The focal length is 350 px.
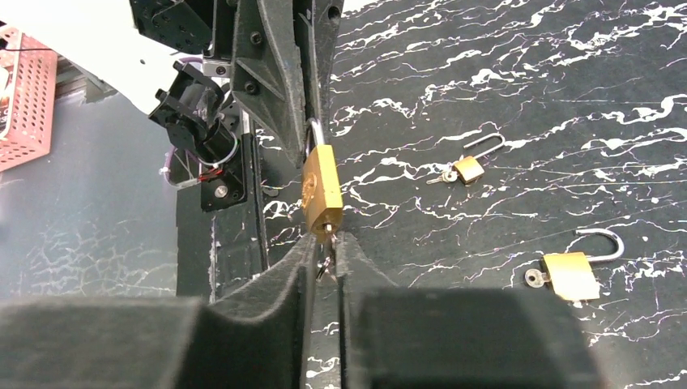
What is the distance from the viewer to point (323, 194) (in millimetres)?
141

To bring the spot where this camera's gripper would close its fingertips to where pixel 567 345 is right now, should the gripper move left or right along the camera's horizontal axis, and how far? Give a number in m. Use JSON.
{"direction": "right", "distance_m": 0.028}

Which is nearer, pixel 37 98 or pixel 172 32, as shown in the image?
pixel 172 32

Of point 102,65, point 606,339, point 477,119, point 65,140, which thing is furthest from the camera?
point 65,140

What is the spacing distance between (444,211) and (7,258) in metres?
0.683

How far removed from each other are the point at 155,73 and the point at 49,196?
1.253ft

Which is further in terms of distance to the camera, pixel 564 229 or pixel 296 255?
pixel 564 229

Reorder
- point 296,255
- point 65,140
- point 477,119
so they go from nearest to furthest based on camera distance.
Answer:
point 296,255 < point 477,119 < point 65,140

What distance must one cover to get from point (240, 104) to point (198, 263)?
32.5 cm

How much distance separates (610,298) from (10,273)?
81.2 cm

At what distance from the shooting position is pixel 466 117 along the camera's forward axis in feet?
1.580

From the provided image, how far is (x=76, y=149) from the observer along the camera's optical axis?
64.8 cm

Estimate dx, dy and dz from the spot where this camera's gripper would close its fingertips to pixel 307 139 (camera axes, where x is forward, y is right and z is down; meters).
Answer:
(0.030, -0.011, -0.047)

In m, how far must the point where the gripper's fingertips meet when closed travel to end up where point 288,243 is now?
0.313

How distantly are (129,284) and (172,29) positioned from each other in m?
0.358

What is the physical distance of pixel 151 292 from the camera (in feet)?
1.529

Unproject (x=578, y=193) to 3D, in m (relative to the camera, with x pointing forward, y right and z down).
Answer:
(0.399, 0.268, -0.006)

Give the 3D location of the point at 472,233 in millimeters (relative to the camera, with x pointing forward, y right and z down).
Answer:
(405, 149, 41)

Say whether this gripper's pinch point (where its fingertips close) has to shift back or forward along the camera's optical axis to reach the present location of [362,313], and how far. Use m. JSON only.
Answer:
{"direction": "back", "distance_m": 0.115}

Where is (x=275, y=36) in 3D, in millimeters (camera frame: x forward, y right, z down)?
(172, -34, -80)

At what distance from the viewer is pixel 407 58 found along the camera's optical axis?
1.836ft

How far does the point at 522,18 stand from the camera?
1.789 feet

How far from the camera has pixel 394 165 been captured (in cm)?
47.2

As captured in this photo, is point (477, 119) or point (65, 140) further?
point (65, 140)

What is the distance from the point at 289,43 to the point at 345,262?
0.124 metres

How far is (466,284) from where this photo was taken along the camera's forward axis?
381 mm

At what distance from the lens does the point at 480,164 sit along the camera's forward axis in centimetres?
44.5
